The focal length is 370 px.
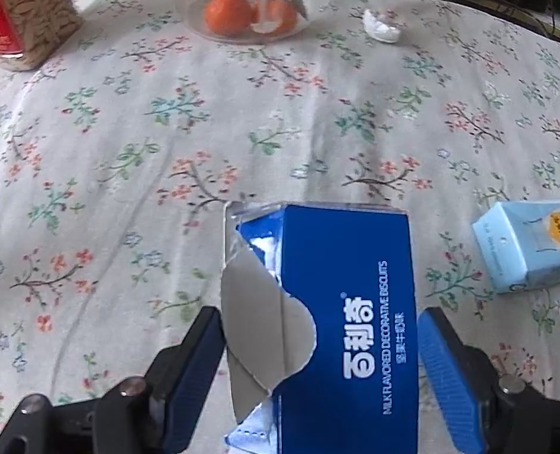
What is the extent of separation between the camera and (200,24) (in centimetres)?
26.8

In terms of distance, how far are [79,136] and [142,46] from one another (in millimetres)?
106

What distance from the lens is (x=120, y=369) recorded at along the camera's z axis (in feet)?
0.53

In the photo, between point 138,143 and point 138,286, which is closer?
point 138,286

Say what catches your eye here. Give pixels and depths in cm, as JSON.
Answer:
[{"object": "white tissue wad", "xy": [384, 26], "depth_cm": 27.3}, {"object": "floral tablecloth", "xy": [97, 182], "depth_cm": 20.9}, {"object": "blue biscuit box", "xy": [363, 324], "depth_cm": 10.7}]

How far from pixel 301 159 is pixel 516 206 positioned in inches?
5.35

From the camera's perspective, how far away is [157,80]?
253 mm

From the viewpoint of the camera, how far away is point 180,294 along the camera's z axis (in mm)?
181

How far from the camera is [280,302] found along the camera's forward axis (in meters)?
0.11

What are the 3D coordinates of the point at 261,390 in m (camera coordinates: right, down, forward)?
(-0.006, 0.048, 0.099)

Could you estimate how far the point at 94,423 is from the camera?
0.06 metres

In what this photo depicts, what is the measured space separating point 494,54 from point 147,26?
358mm

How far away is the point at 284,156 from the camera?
8.82 inches

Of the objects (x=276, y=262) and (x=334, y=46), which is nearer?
(x=276, y=262)

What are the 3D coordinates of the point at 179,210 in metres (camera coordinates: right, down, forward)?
(-0.058, -0.010, 0.203)

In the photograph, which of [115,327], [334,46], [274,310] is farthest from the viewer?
[334,46]

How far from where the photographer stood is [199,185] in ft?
0.69

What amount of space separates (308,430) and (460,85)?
0.30m
